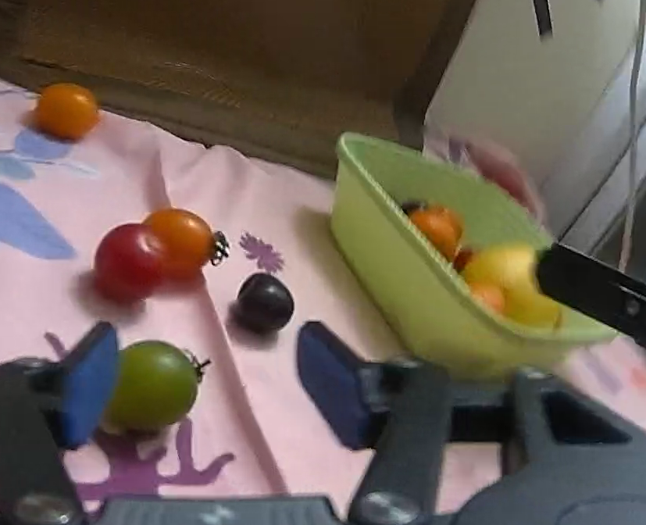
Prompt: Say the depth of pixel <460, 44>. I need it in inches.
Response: 19.5 in

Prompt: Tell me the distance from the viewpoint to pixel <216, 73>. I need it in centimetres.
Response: 40.2 cm

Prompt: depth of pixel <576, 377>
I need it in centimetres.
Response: 36.7 cm

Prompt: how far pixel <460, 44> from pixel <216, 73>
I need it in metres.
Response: 0.233 m

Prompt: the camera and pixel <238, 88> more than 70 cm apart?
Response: No

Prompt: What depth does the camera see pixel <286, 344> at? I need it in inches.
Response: 9.6 in

